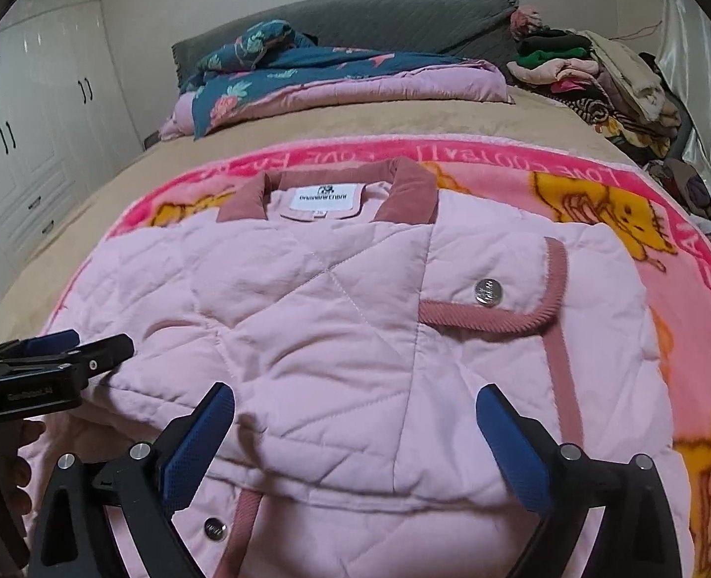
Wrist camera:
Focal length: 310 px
Checking: how far is the pink quilted jacket at (308, 325) from my camera right now? A rough figure will do.
Approximately 137 mm.
how far away is point (394, 552) from the camera in this shot
A rough figure will do.
Approximately 92 mm.
Which has the larger distance to the camera, point (106, 248) or point (490, 238)?
Point (106, 248).
From the camera's point of view, which is nearer: point (464, 198) or point (333, 363)?
Point (333, 363).
does point (262, 390) sit further than 200 mm away from the lens
(yes/no)
No.
From the camera, how far is point (432, 89)? A rough figure will do.
Approximately 838 mm.
How far is the pink quilted jacket at (308, 325) from point (106, 248)? A rough figure will do.
Approximately 290 mm.
Give me the direct distance from point (490, 238) to point (333, 363). A rough figure will do.
Approximately 106 mm.
